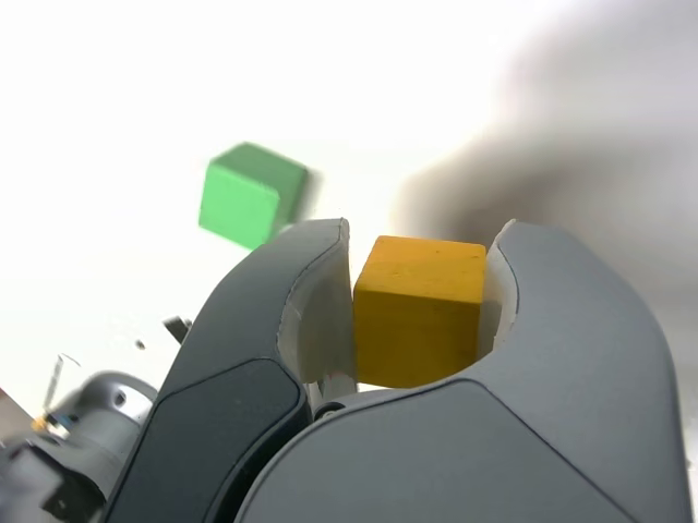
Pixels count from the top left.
which is deeper the point at (36, 306) or the point at (19, 503)
Answer in a sentence.
It's the point at (36, 306).
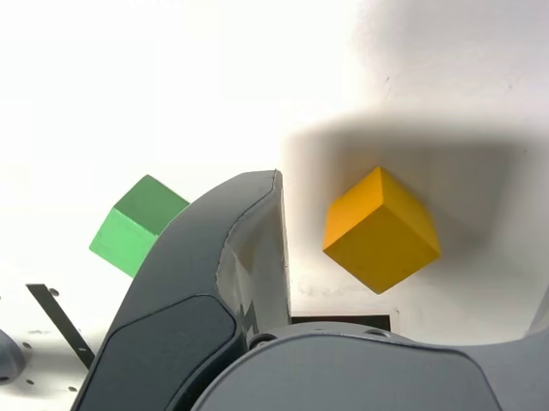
which is deeper the point at (64, 147) or the point at (131, 321)
Answer in a sentence.
It's the point at (64, 147).
